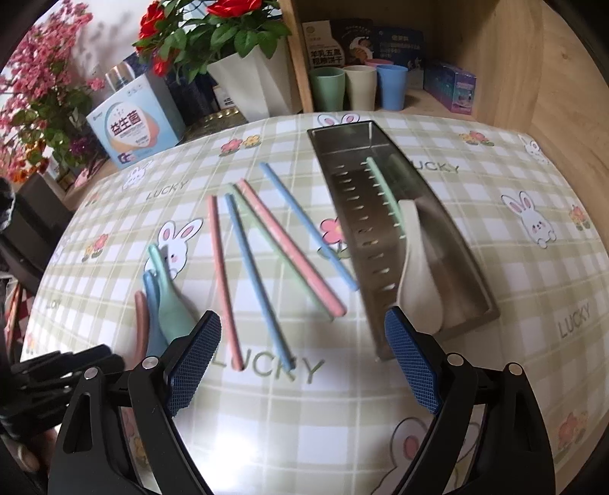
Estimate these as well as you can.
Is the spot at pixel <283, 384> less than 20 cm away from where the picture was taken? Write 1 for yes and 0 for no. 1
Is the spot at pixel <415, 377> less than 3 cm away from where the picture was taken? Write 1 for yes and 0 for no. 0
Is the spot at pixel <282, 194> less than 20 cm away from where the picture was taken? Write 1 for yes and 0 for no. 0
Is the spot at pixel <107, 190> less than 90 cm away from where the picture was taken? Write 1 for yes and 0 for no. 1
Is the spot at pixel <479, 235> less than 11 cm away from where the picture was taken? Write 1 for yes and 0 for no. 0
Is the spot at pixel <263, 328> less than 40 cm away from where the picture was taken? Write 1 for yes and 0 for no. 1
